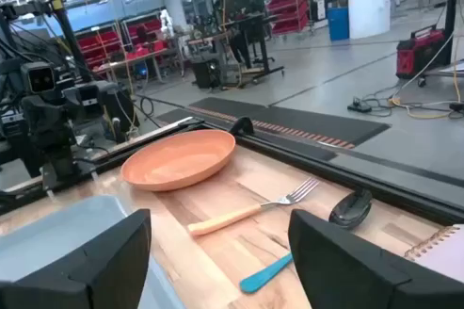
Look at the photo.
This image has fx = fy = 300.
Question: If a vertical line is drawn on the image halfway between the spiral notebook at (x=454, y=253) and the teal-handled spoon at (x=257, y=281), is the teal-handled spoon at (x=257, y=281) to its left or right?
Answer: left

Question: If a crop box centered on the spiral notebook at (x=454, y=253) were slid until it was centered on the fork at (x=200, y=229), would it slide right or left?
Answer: left

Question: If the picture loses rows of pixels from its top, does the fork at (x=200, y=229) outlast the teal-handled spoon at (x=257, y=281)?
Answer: no

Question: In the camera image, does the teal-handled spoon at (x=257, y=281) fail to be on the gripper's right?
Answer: no

